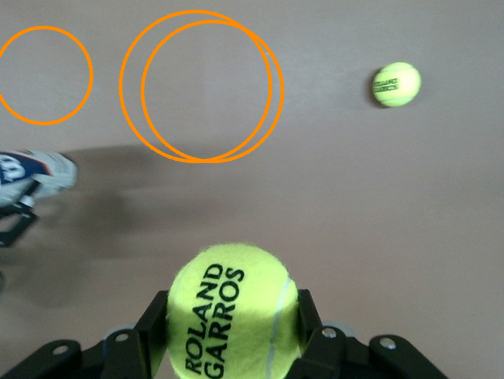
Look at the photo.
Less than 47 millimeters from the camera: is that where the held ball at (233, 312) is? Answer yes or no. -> no
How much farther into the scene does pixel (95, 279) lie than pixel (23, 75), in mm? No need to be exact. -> 100 millimeters
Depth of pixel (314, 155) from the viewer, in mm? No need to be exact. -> 560 millimeters
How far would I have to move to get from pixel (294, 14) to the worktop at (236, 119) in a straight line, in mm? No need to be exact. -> 194 millimeters
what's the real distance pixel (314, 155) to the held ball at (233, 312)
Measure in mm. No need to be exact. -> 472 millimeters
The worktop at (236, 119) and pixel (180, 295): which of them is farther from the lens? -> the worktop at (236, 119)
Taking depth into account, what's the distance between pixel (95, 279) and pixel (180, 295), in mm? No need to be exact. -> 593 millimeters
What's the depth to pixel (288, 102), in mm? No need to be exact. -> 536 millimeters
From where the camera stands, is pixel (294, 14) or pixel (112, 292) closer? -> pixel (294, 14)
